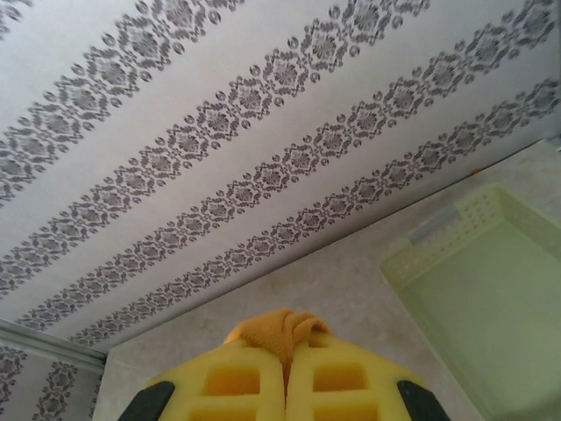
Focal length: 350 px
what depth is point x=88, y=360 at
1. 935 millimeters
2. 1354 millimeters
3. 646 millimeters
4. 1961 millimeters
1.

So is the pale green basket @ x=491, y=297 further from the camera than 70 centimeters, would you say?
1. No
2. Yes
1.

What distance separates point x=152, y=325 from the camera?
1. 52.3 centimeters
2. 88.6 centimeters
2.

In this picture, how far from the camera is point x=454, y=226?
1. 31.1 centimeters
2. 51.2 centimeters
2.

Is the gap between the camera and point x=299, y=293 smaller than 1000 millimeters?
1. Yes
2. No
1.

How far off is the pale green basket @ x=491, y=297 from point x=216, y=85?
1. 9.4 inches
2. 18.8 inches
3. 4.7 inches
2.

